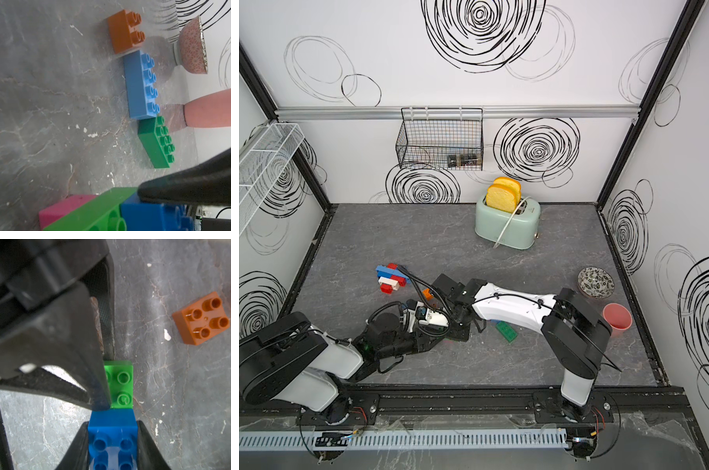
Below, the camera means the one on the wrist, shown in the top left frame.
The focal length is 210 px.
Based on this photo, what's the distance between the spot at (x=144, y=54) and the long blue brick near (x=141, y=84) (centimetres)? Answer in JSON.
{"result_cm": 2.9}

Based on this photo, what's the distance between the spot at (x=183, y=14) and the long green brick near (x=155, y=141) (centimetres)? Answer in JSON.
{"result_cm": 55.3}

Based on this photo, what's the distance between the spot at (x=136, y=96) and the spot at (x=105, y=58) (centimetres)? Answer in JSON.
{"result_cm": 5.2}

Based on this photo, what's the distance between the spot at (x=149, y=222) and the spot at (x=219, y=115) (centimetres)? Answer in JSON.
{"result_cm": 44.6}

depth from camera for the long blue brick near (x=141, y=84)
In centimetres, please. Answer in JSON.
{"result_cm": 22.8}

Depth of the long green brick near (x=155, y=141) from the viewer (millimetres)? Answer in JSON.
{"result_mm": 247}

